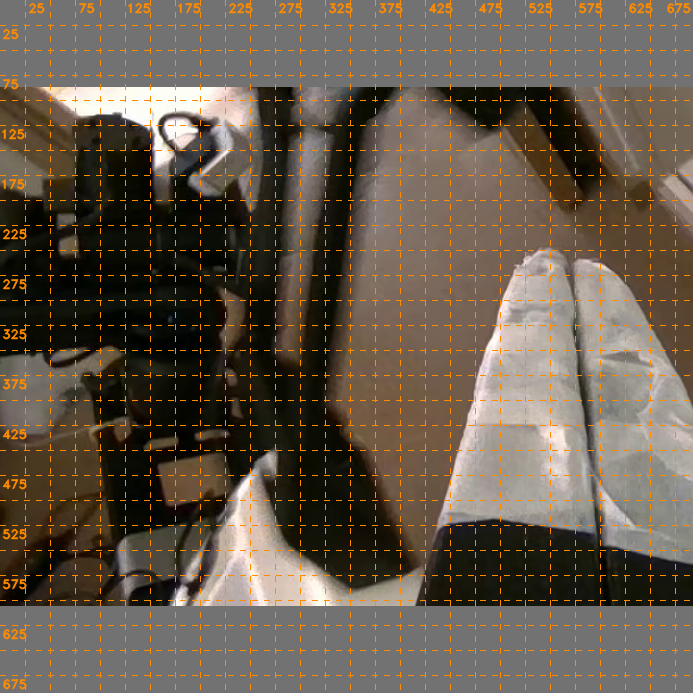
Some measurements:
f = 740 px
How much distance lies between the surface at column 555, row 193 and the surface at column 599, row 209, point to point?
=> Straight line: 8 cm.
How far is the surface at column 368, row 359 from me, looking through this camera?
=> Approximately 130 cm.
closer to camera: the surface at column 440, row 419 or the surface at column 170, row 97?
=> It looks like the surface at column 440, row 419 is nearer.
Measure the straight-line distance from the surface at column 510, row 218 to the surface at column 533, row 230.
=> 6 cm or so.
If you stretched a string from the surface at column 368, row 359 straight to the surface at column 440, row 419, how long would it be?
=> That's roughly 20 cm.
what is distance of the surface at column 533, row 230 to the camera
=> It's roughly 121 cm from the lens.
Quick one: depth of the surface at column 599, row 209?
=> It's 115 cm away.
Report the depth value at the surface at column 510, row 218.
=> It's roughly 125 cm from the lens.
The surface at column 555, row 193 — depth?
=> Roughly 117 cm.
